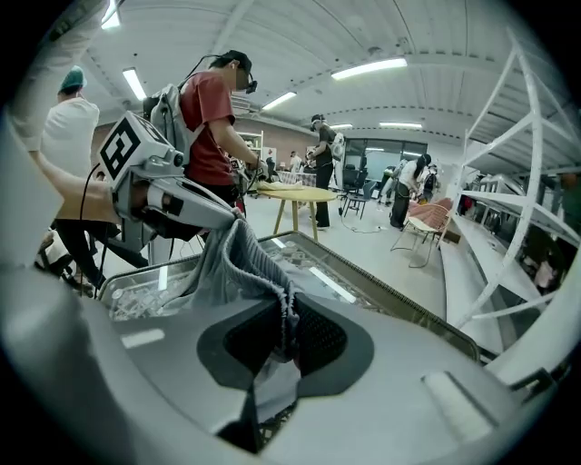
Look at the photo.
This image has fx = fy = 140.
(1) Compare the spot at pixel (265, 137) with the spot at pixel (274, 202): which one is closer to the camera? Answer in a sentence.
Solution: Out of the spot at pixel (265, 137) and the spot at pixel (274, 202), closest to the camera is the spot at pixel (274, 202).
(2) Please report the distance between the lens and the spot at pixel (177, 198). Answer in a sentence.
Solution: In camera coordinates, the spot at pixel (177, 198) has a depth of 0.12 meters.
(3) Depth estimate for the spot at pixel (337, 277), please. Answer in a sentence.
Solution: The camera is separated from the spot at pixel (337, 277) by 0.32 meters.
(4) For the spot at pixel (324, 111) and the spot at pixel (404, 289), whose distance to the camera is larger? Answer in a sentence.
Solution: Measured from the camera, the farther of the spot at pixel (324, 111) and the spot at pixel (404, 289) is the spot at pixel (324, 111).
(5) How far does the camera sit from the spot at pixel (375, 241)? Answer in a sentence.
Solution: Looking through the camera, the spot at pixel (375, 241) is about 1.87 meters away.
(6) How far is it from the spot at pixel (375, 241) over to the spot at pixel (324, 111)? Reply in plain English.
Solution: Straight-line distance, the spot at pixel (375, 241) to the spot at pixel (324, 111): 4.31 meters.
(7) I'm wondering how far the spot at pixel (265, 137) is from the spot at pixel (177, 198). Answer in a sentence.
Solution: In the real scene, the spot at pixel (177, 198) and the spot at pixel (265, 137) are separated by 5.30 meters, point to point.
